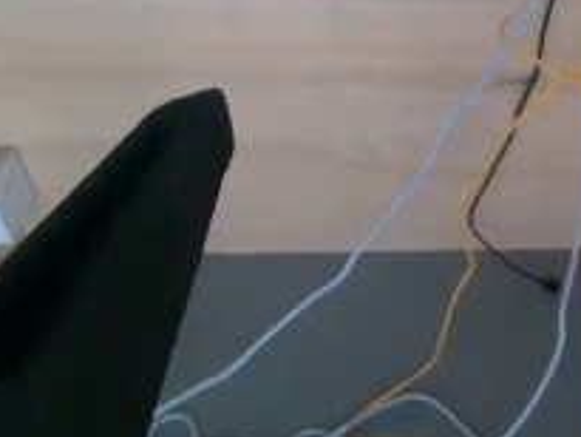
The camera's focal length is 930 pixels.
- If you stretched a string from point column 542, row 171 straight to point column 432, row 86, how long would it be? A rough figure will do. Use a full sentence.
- A string stretched from point column 542, row 171 to point column 432, row 86 would measure 190 millimeters.
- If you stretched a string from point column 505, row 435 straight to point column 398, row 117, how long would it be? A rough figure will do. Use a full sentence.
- A string stretched from point column 505, row 435 to point column 398, row 117 would measure 392 millimeters.
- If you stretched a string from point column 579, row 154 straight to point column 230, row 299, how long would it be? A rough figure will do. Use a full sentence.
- A string stretched from point column 579, row 154 to point column 230, row 299 would measure 484 millimeters.
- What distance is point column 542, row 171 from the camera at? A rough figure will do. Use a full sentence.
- From where the picture was taken, point column 542, row 171 is about 1153 millimeters away.
